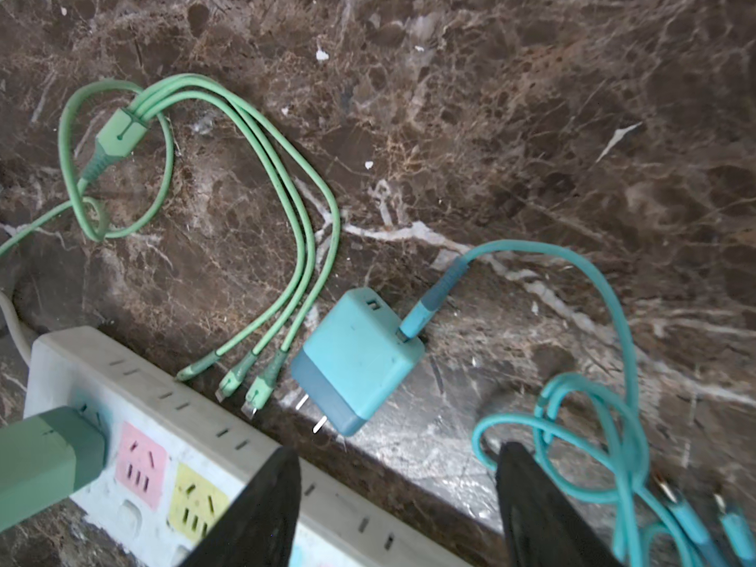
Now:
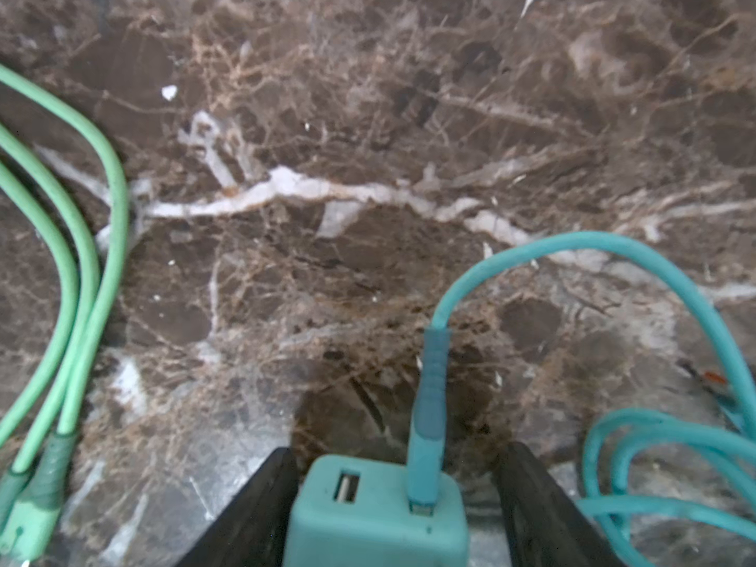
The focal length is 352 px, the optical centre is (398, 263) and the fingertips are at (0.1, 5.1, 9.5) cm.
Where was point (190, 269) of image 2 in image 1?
[357, 265]
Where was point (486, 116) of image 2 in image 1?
[555, 221]
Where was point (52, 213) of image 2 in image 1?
[297, 216]
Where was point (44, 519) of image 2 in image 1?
[267, 391]
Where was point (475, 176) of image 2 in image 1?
[538, 258]
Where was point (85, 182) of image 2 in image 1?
[316, 204]
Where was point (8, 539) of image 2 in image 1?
[250, 393]
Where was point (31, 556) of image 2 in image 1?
[258, 406]
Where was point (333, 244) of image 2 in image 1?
[438, 274]
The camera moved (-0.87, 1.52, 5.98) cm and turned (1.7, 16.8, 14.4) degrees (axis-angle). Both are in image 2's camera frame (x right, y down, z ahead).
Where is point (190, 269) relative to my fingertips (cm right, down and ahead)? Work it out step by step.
In image 1: (357, 265)
Lens distortion: small
With the camera's turn undone = (357, 265) rotated by (-1.7, -16.8, -14.4) degrees = (250, 301)
Disparity in x = 250 - 190 = 60 px
Pixels from centre = 250 - 398 = -148 px
Depth = (focal length · move right - pixels from centre · move ahead) / disparity = (352 · (-0.87) - (-148) · 5.98) / 60 = (-306.24 - (-885.04)) / 60 = 578.8 / 60 = 9.6 cm
Right of the camera = (x - centre x) · depth / focal length = (190 - 398) · 9.6 / 352 = -5.7 cm
Down from the camera = (y - centre y) · depth / focal length = (269 - 263) · 9.6 / 352 = 0.2 cm
Offset = (right, down, depth) - fingertips = (-5.7, 0.2, 9.6) - (0.1, 5.1, 9.5) = (-5.8, -4.9, 0.1) cm
Between the fingers? no
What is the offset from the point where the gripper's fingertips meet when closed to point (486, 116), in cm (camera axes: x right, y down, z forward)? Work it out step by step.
In image 1: (555, 221)
Lens distortion: small
With the camera's turn undone = (555, 221) rotated by (-1.7, -16.8, -14.4) degrees = (431, 212)
Disparity in y = 212 - 116 = 96 px
Pixels from centre = 212 - 263 = -51 px
Depth = (focal length · move down - pixels from centre · move ahead) / disparity = (352 · 1.52 - (-51) · 5.98) / 96 = (535.04 - (-304.98)) / 96 = 840.02 / 96 = 8.8 cm
Right of the camera ≈ 2.2 cm
Down from the camera ≈ -3.4 cm
Offset = (right, down, depth) - fingertips = (2.2, -3.4, 8.8) - (0.1, 5.1, 9.5) = (2.1, -8.5, -0.7) cm
Between the fingers? no
